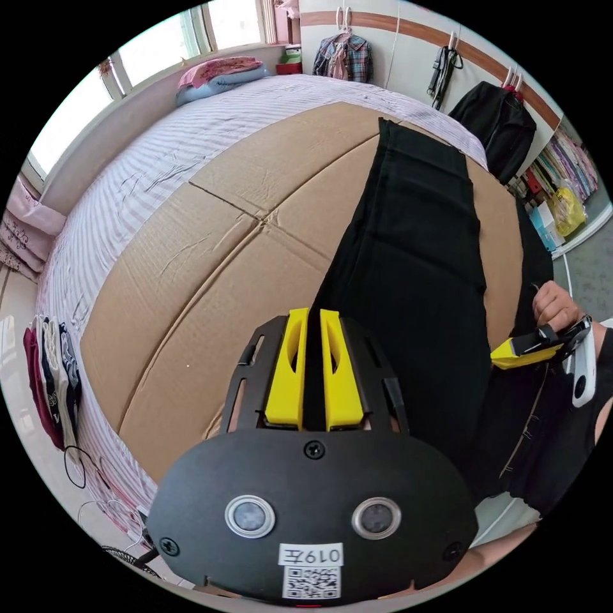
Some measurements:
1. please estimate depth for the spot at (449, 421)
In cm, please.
19.5 centimetres
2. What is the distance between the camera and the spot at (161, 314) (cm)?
25.2 centimetres
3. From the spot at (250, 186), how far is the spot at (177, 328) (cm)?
30.4 centimetres
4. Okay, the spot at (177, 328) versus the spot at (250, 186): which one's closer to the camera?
The spot at (177, 328)
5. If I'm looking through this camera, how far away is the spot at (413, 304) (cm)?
24.0 centimetres
